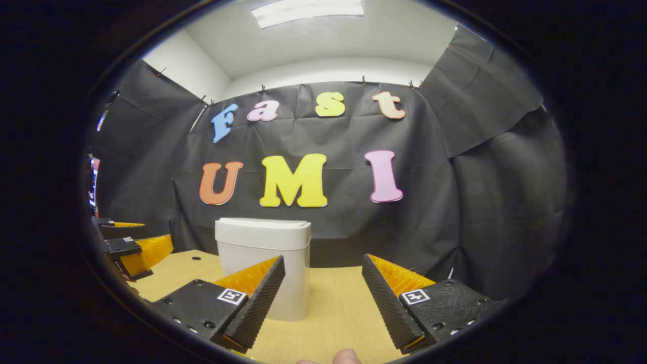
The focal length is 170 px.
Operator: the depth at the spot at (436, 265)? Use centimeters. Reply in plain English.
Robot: The spot at (436, 265) is at a depth of 61.2 centimeters.
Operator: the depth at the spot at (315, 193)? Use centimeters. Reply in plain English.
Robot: The spot at (315, 193) is at a depth of 78.2 centimeters.
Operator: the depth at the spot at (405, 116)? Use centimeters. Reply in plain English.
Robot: The spot at (405, 116) is at a depth of 79.7 centimeters.
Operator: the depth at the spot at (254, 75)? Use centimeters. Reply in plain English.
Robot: The spot at (254, 75) is at a depth of 169.7 centimeters.
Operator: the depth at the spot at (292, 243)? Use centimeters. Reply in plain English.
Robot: The spot at (292, 243) is at a depth of 27.5 centimeters.
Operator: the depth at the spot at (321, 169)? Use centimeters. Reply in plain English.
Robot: The spot at (321, 169) is at a depth of 81.3 centimeters.
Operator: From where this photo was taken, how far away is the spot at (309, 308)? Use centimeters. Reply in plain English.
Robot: Measured from the camera, the spot at (309, 308) is 34.3 centimeters away.
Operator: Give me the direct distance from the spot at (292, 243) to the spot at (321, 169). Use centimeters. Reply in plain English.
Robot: The vector from the spot at (292, 243) to the spot at (321, 169) has a length of 58.3 centimeters.
